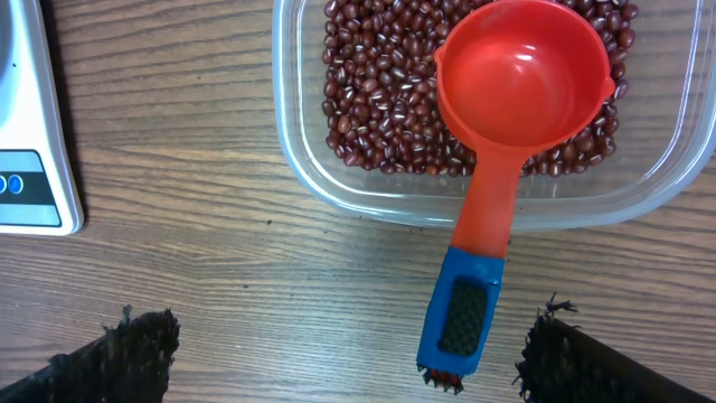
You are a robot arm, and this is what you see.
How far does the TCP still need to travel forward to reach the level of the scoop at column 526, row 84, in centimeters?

Something like 9.3 centimeters.

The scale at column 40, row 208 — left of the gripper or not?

yes

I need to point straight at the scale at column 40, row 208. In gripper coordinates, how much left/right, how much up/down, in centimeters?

Move the gripper 22.0 centimeters left and 3.8 centimeters down.

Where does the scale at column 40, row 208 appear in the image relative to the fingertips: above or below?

In the image, the scale at column 40, row 208 is above the fingertips.

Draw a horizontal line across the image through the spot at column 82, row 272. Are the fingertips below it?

Yes.

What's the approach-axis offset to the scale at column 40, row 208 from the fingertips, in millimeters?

151 millimeters ahead.

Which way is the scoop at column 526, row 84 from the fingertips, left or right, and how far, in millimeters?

I'd say 74 millimeters right.

